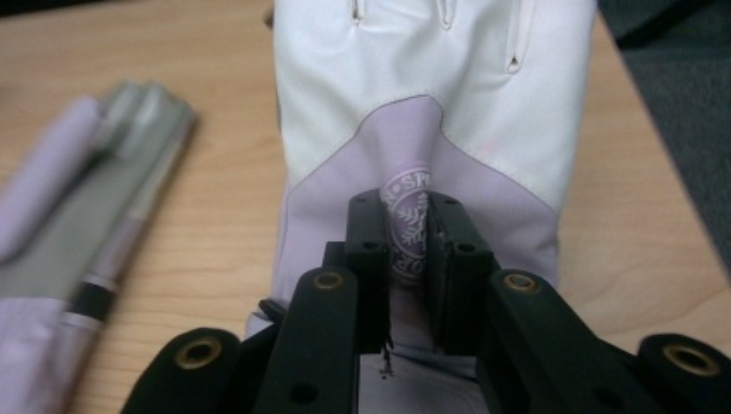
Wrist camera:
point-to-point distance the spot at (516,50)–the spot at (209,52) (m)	0.301
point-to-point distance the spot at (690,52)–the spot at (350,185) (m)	1.405
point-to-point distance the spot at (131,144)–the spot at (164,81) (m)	0.103
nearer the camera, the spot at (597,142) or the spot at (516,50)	spot at (516,50)
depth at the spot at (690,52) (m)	1.070
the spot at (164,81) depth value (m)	0.325
